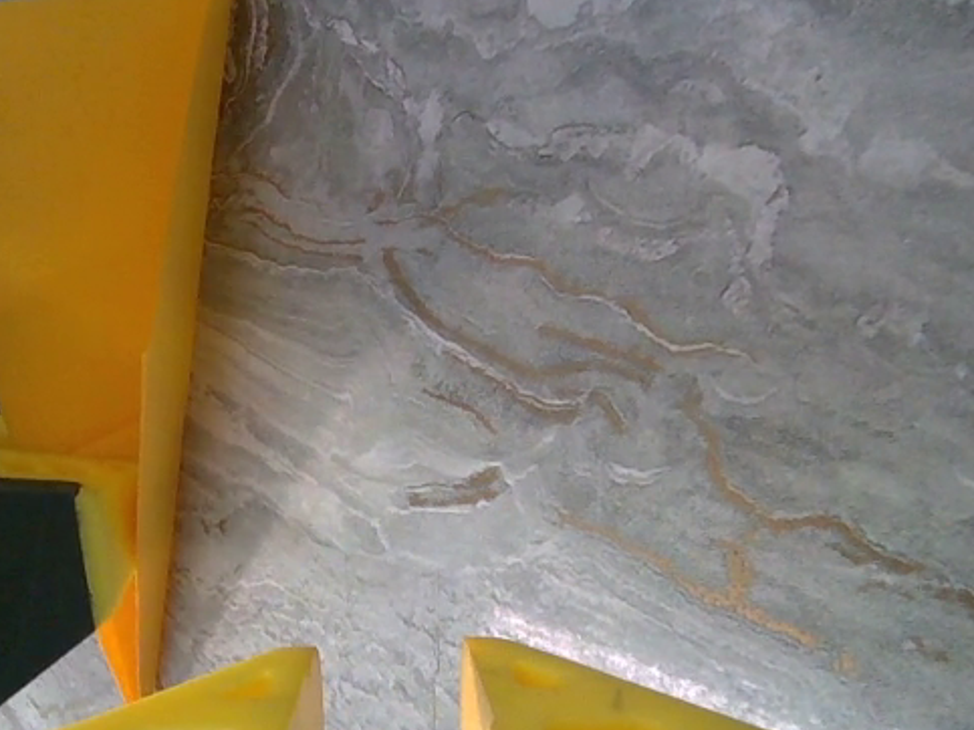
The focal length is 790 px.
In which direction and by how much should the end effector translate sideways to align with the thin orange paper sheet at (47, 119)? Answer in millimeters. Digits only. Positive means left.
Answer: +75
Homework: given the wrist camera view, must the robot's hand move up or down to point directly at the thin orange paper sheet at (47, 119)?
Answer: up
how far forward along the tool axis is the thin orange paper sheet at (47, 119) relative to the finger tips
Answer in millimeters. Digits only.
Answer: 113
